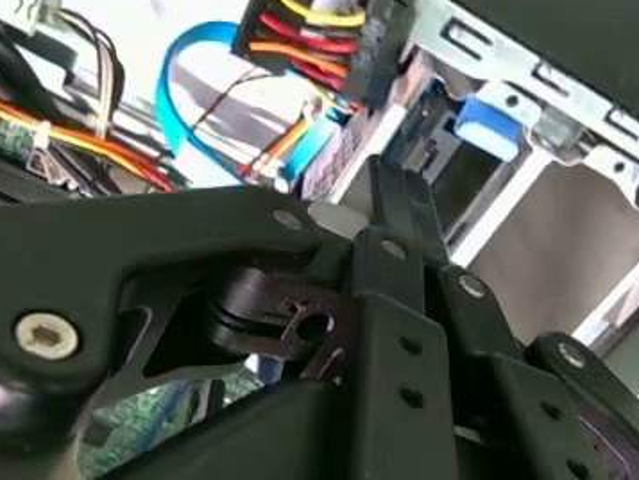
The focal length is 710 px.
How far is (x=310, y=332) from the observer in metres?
0.12

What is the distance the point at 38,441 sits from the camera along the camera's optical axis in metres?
0.07

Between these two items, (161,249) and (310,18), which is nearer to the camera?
(161,249)

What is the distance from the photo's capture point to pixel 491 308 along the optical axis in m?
0.12

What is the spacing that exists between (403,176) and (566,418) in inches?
2.98

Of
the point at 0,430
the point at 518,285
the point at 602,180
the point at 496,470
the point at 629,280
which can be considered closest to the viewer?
the point at 0,430

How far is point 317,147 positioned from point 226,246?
173mm

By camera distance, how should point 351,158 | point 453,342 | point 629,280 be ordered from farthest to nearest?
point 351,158
point 629,280
point 453,342

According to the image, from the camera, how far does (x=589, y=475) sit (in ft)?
0.28

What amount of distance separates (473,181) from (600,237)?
0.262 feet

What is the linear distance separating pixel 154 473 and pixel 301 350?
0.156 ft

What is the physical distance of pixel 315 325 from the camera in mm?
115

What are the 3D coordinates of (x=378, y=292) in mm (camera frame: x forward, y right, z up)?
(100, 8, -7)

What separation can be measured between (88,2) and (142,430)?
249mm

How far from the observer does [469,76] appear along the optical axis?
0.594ft

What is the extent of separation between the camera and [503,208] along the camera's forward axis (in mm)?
197

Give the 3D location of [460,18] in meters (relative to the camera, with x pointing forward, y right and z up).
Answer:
(0.158, 0.032, 0.049)

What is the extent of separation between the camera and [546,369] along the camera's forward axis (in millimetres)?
115

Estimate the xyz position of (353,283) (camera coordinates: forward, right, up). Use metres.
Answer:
(0.107, 0.005, -0.007)

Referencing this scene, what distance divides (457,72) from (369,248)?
3.35 inches

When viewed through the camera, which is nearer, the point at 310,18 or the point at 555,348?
the point at 555,348

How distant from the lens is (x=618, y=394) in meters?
0.11

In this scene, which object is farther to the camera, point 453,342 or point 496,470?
point 453,342
